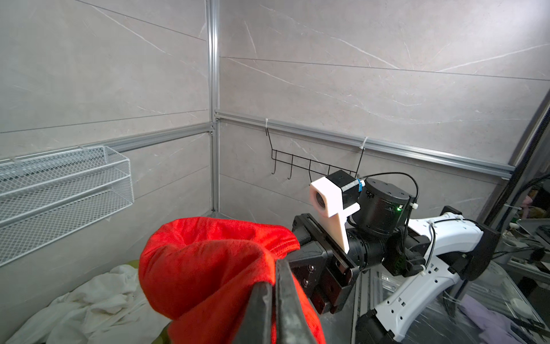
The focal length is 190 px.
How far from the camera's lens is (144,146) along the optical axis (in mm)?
640

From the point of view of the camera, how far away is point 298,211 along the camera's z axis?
2.774ft

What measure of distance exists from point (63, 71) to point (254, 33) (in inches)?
21.89

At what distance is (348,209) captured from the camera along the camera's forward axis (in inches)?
8.44

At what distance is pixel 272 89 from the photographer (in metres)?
0.745

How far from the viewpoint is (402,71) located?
21.98 inches

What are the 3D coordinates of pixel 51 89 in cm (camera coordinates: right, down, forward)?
(-49.2, -15.2, 42.3)

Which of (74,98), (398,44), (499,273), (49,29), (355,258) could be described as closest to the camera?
(355,258)

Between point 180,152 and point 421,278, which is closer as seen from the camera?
point 421,278

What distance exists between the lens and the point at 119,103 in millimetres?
548

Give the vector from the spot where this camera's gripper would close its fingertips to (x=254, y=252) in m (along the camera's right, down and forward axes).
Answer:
(-0.009, -0.010, 0.001)

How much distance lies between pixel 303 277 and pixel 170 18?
0.784 metres

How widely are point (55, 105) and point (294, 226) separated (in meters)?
0.586

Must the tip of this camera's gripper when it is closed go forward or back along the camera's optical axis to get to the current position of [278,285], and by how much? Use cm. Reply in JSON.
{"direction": "back", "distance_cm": 2.1}

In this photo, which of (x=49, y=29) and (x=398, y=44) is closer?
(x=49, y=29)

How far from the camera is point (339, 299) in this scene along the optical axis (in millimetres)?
212

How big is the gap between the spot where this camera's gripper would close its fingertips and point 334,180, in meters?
0.141

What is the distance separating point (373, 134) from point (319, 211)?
52.0cm

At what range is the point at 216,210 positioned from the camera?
1048 millimetres

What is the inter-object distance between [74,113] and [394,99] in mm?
862

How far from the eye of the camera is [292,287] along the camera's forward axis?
7.2 cm

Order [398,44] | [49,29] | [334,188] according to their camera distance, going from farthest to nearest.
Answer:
[398,44] → [49,29] → [334,188]

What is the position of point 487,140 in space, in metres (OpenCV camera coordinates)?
(0.574, -0.059, 0.519)

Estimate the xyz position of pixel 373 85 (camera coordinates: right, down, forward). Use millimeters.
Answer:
(308, -228, 599)

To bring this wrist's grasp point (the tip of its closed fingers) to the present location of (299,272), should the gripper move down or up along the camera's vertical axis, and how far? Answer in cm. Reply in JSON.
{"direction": "down", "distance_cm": 7.3}

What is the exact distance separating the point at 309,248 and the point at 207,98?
79.6cm

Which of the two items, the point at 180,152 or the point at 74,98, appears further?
the point at 180,152
